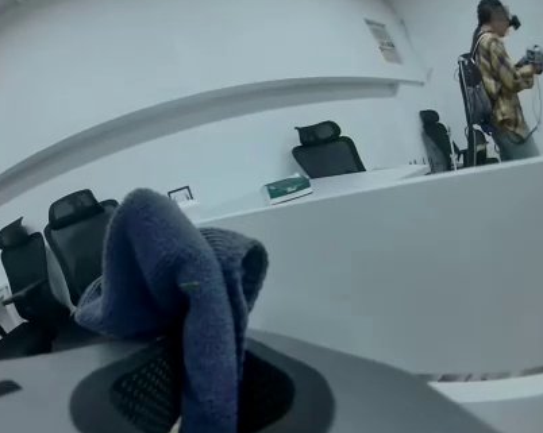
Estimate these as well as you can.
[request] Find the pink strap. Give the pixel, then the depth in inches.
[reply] not in frame
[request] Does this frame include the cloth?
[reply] yes
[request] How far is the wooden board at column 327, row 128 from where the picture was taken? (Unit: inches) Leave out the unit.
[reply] wooden board not found
